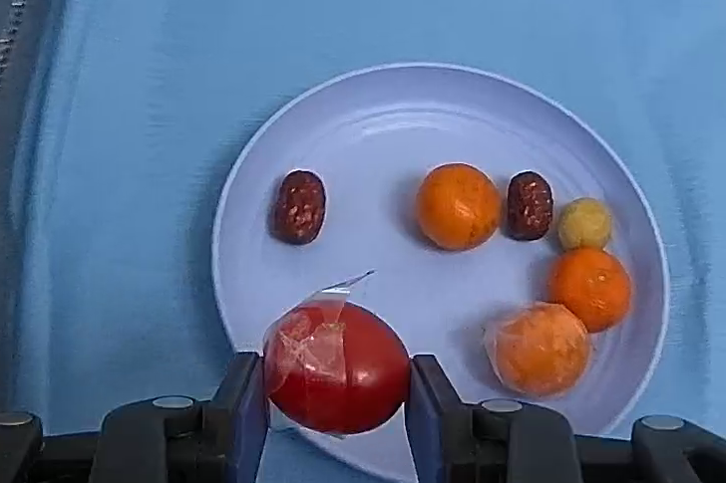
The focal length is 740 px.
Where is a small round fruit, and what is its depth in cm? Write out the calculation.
Location: (459, 202)
Opposite edges: (459, 163), (459, 250)
Size in the image = 250 − 163 = 87 px
Physical size ≈ 3.7 cm
Depth = focal length × physical size / size in the image = 740 × 3.7 / 87 = 31.5 cm
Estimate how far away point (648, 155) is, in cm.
37.2
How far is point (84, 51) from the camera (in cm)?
35.9
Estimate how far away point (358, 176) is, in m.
0.34
